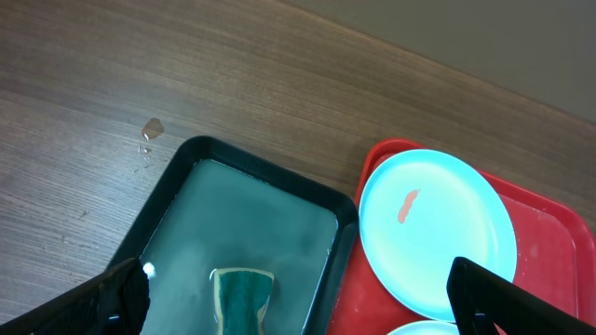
To reach the green sponge, which way would the smeared plate near 453,217 need to slide across the image, right or left?
Answer: Left.
in the photo, does the smeared plate near 453,217 have to go down or up to get to the green sponge?
Answer: Down.
Is a 0.083m forward movement of the gripper going to undershoot the green sponge with the fingertips?
Answer: Yes.
